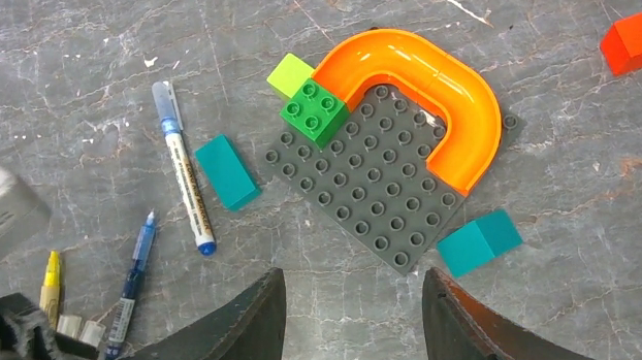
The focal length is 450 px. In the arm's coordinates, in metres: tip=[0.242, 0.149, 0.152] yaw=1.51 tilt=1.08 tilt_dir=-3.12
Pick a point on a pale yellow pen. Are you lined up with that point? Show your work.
Pale yellow pen: pixel (50, 296)
Where the gripper would land if lowered straight down: (391, 293)
Offset right in the image ≈ -0.241 m
Offset up in the image ≈ -0.002 m
Image right, in the arm's axes = (cos(yaw), sin(yaw)) = (cos(1.51), sin(1.51)) = (0.061, 0.998)
Image up, in the arm's axes = (-sin(yaw), cos(yaw)) = (-0.998, 0.061)
Move = offset right · image right + offset up · image up = -0.241 · (0.061, 0.998) + (-0.002) · (-0.998, 0.061) = (-0.013, -0.241) m
Goal = tip + move = (0.242, 0.149) + (-0.013, -0.241) = (0.229, -0.092) m
Length of the move = √((-0.013)² + (-0.241)²) = 0.241 m
Lined up (within 0.02 m)? 0.241 ≥ 0.02, so no
